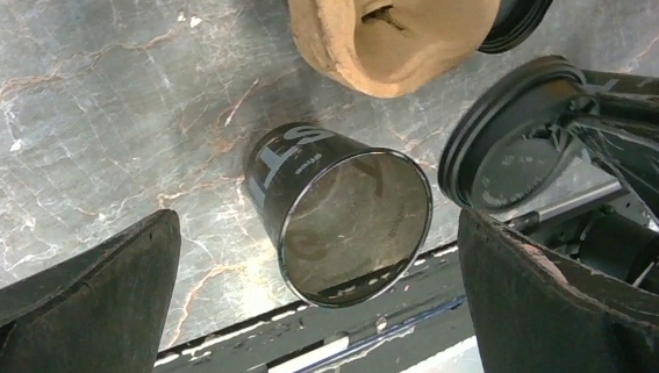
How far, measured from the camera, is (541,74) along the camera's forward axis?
0.23 metres

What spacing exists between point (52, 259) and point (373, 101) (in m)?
0.22

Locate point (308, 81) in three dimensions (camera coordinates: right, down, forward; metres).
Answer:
(-0.013, -0.065, 0.310)

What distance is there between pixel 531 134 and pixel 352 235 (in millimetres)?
116

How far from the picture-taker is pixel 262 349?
382mm

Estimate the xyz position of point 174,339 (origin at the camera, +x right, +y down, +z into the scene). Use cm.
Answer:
(-10.4, 10.3, 34.2)

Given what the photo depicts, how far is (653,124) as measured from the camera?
0.22 meters

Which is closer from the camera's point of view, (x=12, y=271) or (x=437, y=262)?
(x=12, y=271)

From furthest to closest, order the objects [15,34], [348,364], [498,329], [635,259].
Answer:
[635,259] → [348,364] → [15,34] → [498,329]

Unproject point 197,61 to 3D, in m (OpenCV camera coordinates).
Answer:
(-0.074, -0.070, 0.274)

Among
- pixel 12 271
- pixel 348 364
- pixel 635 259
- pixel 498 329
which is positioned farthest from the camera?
pixel 635 259

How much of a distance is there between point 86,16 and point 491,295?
226 millimetres

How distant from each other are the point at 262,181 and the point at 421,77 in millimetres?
102

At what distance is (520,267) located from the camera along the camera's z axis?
0.339ft

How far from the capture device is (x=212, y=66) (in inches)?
10.98

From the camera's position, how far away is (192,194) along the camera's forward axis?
30.5cm

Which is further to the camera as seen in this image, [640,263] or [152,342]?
[640,263]

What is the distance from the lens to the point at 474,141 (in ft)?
0.76

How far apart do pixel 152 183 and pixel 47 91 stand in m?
0.07

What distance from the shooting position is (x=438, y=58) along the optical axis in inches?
10.01

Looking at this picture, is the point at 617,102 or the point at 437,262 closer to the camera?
the point at 617,102

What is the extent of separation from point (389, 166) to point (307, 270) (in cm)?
6.8

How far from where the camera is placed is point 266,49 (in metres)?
0.29
